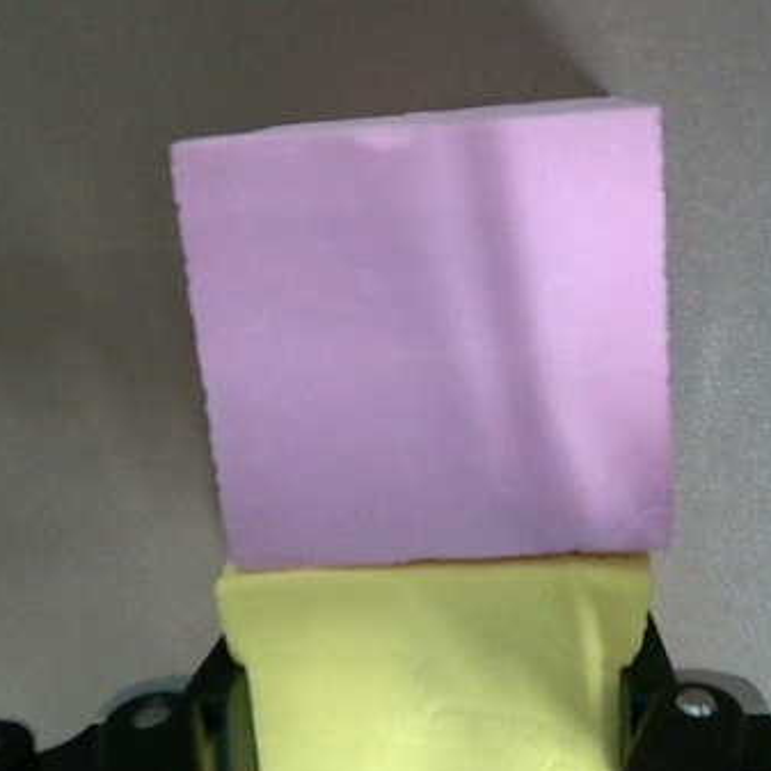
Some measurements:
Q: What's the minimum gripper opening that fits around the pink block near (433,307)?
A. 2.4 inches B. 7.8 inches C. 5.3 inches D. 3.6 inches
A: A
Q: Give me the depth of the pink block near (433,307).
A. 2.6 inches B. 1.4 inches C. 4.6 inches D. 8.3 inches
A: C
